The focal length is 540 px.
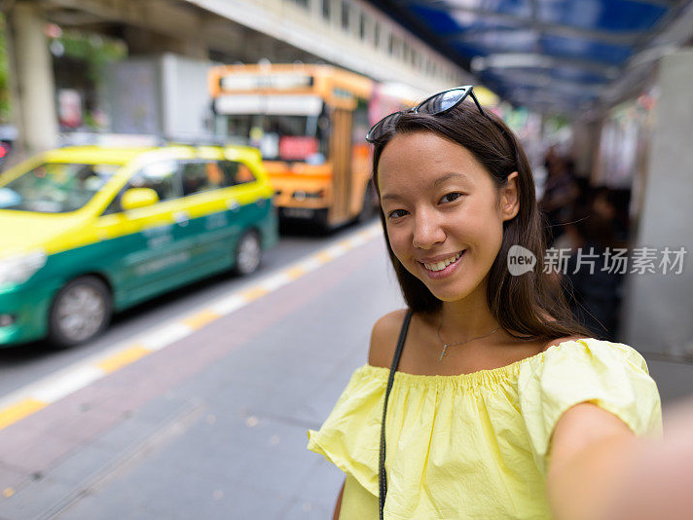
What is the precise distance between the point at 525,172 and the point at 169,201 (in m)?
5.13

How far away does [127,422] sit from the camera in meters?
3.57

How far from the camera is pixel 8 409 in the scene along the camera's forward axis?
12.1ft

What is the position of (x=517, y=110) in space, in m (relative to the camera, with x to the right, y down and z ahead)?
(5.60, -4.91, 17.84)

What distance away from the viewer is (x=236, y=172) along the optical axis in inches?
276

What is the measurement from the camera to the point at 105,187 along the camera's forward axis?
16.6 ft

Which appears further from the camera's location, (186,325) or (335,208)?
(335,208)

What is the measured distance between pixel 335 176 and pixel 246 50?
36.8ft

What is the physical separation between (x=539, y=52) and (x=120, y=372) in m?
9.00

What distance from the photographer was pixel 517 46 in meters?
9.79

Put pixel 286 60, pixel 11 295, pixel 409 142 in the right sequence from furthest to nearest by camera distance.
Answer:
1. pixel 286 60
2. pixel 11 295
3. pixel 409 142

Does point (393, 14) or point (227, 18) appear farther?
point (227, 18)

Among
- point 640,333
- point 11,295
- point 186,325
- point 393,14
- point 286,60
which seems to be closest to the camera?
point 640,333

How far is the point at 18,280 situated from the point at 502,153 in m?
4.19

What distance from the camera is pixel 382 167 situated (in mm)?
1131

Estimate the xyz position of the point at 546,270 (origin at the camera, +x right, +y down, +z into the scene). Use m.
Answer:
(0.47, 0.02, 1.28)

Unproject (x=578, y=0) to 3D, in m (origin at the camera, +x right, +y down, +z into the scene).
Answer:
(2.68, -3.00, 6.30)

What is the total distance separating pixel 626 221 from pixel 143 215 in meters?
5.10

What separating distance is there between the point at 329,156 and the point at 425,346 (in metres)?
8.60

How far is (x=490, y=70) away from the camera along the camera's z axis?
1317 centimetres

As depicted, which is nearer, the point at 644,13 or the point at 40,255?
the point at 40,255

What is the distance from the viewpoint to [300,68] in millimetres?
9584

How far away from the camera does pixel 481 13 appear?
7.74 meters
